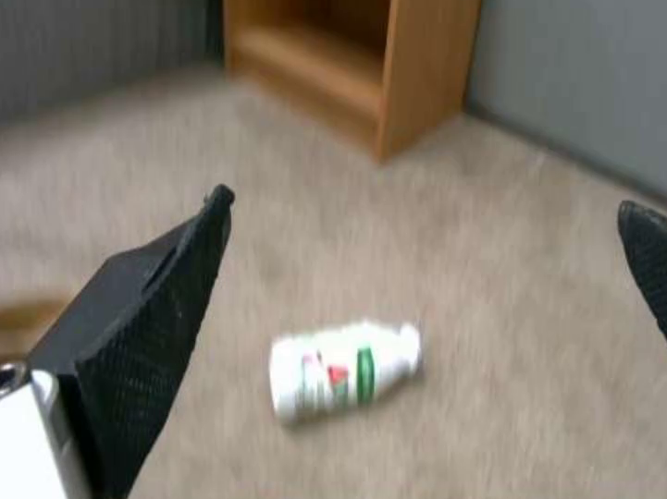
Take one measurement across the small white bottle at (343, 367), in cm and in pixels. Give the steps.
Actual size ≈ 13.5 cm
Opposite edges: (270, 383), (420, 351)
Size in the image = √((420 - 270)² + (383 - 351)²) = 153 px
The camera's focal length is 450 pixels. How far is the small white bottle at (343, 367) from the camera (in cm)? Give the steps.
Depth = focal length × actual size / size in the image = 450 × 13.5 / 153 = 39.7 cm
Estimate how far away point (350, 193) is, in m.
0.648
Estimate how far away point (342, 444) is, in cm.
37.1
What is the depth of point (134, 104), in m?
0.744
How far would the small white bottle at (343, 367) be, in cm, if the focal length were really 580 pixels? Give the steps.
Depth = focal length × actual size / size in the image = 580 × 13.5 / 153 = 51.2 cm
